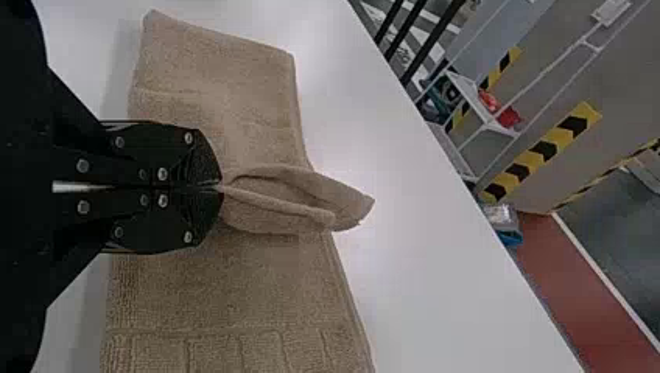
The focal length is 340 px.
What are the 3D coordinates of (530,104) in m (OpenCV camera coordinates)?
(1.178, -0.485, 2.026)

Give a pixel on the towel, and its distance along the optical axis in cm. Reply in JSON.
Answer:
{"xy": [234, 286], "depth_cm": 22.9}

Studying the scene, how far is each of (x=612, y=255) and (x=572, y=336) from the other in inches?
54.19

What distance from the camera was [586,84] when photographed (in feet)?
5.79

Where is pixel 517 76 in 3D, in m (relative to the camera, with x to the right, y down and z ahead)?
(1.158, -0.687, 2.128)

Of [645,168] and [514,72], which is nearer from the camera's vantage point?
[514,72]

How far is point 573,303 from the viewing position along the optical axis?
195.8 centimetres

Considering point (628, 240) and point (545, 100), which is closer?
point (545, 100)

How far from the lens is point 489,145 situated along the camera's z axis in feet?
7.22

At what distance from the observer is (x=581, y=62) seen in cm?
179.5

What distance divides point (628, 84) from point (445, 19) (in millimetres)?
1018

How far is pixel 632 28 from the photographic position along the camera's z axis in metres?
1.60

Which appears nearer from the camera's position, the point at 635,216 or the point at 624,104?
the point at 624,104

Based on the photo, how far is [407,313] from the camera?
291mm

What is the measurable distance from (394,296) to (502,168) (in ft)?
6.91

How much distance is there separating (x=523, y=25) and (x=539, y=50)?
0.22m

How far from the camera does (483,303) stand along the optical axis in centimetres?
34.3

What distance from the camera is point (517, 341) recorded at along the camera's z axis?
329mm
